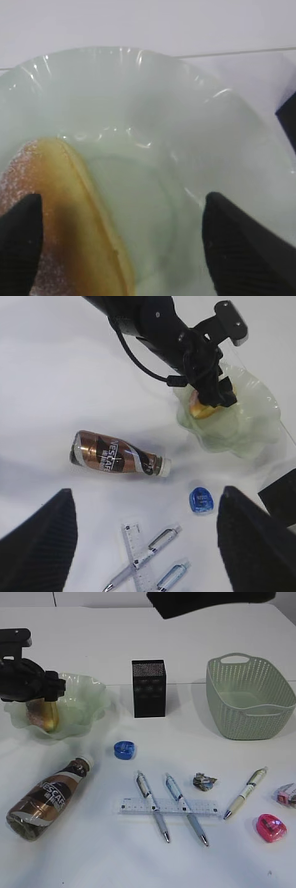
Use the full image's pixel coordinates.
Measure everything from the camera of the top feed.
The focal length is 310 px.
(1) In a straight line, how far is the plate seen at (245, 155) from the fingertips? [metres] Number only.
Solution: 0.124
